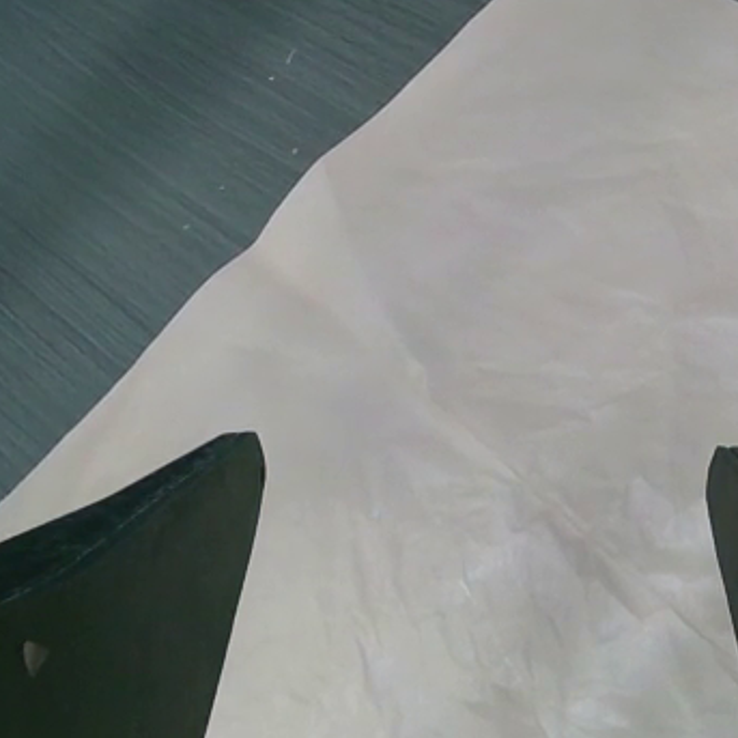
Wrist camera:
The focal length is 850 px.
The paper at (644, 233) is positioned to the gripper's right.
